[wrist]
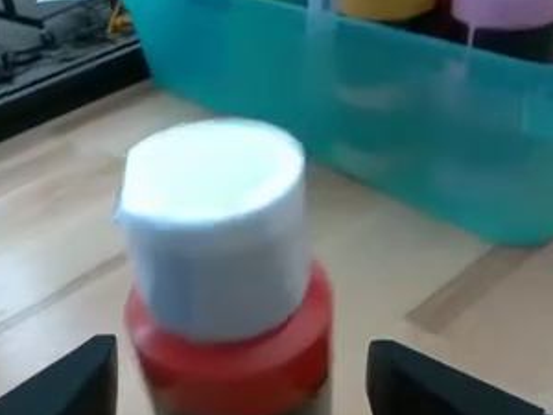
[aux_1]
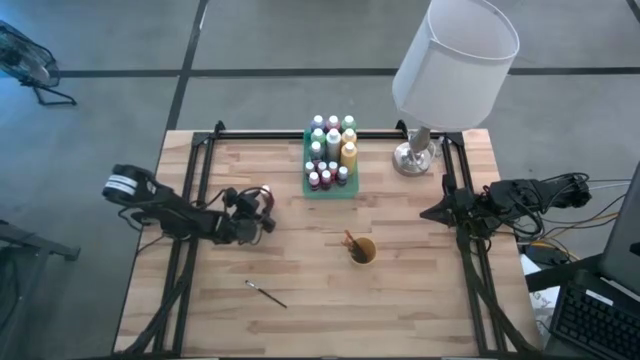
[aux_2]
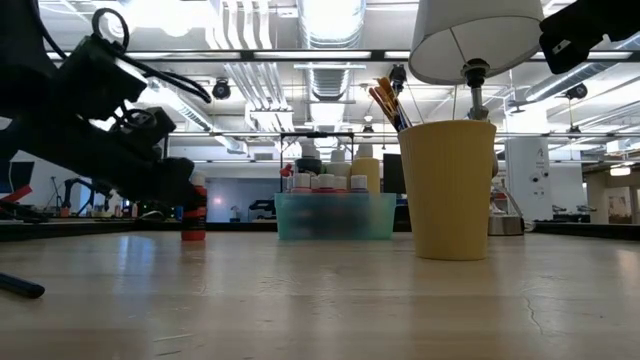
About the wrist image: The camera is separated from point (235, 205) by 2.8 inches.
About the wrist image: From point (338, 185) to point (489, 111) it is 3.0 inches.
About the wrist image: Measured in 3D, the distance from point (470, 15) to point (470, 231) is 2.8 inches.
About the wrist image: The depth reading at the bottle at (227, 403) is 3.3 inches.
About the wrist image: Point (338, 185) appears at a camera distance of 9.9 inches.
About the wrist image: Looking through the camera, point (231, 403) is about 3.3 inches away.
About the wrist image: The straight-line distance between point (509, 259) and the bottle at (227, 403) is 5.9 inches.
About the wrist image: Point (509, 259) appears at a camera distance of 8.2 inches.
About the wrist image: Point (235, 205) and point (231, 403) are 1.2 inches apart.
